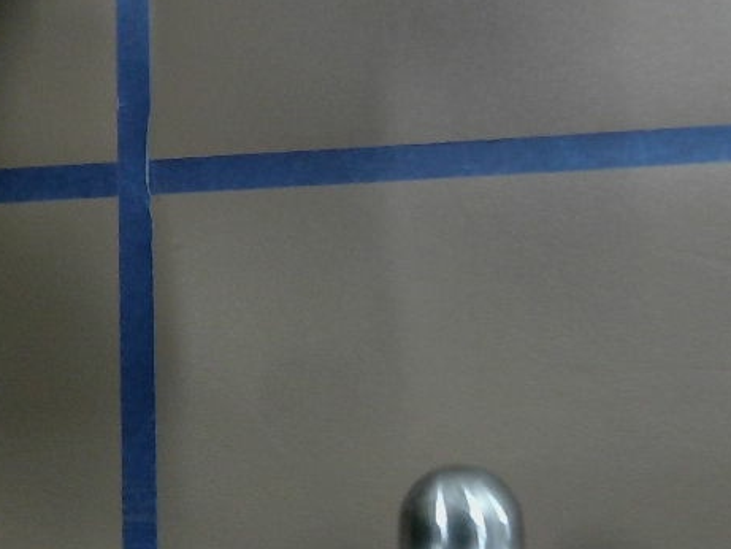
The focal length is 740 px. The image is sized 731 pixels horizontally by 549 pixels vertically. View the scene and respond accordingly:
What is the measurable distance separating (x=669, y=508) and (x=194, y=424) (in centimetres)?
12.7

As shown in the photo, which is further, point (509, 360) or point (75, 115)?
point (75, 115)

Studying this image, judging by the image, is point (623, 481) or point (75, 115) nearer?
point (623, 481)

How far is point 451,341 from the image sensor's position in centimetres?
19.5

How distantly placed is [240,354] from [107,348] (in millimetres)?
38

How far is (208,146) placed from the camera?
21.0 centimetres

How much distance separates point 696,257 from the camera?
187 mm

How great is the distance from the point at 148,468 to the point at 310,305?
2.47 inches

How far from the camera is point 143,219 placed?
0.690 feet

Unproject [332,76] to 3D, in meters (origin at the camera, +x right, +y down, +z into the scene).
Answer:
(-0.009, -0.054, 0.206)

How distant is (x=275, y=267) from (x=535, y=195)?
0.073 meters

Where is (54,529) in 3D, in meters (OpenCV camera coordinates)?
(-0.085, 0.070, 0.205)

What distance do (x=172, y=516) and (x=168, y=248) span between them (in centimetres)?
7.3

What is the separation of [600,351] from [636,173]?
1.89 inches

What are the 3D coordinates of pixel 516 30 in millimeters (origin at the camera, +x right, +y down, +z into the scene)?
(41, -66, 200)

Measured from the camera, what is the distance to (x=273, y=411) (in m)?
0.200

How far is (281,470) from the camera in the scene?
0.649 feet

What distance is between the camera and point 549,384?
0.190 m

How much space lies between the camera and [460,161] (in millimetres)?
199

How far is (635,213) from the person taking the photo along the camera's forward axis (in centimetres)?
19.1
